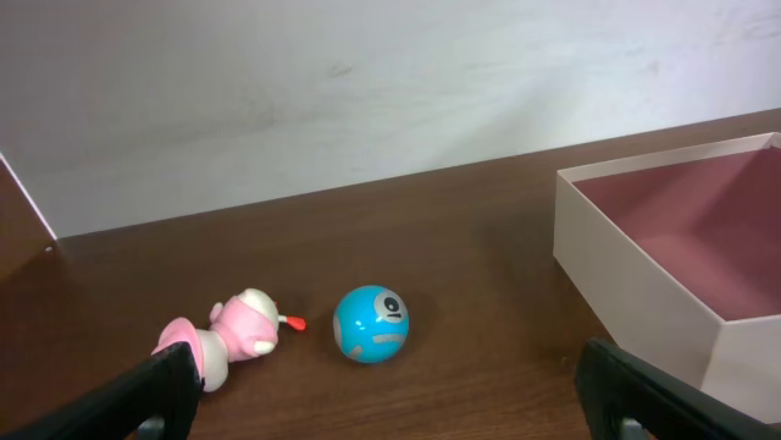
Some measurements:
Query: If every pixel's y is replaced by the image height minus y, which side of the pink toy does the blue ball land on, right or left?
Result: right
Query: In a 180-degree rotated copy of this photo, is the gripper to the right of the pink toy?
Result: no
